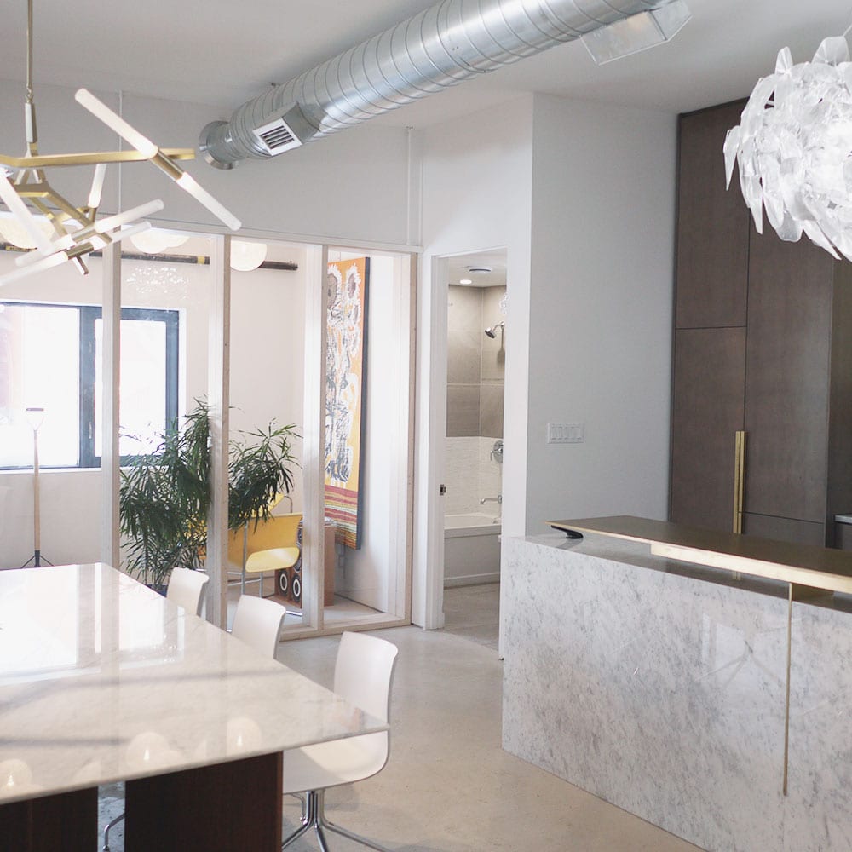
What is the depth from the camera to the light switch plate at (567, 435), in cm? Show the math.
Opposite edges: (546, 434), (584, 434)
Physical span across the line of sight ≈ 21.9 cm
Span in pixels = 584 - 546 = 38 px
Focal length ≈ 1000 px
Distance = focal length × physical span / span in pixels = 1000 × 21.9 / 38 = 576.3 cm
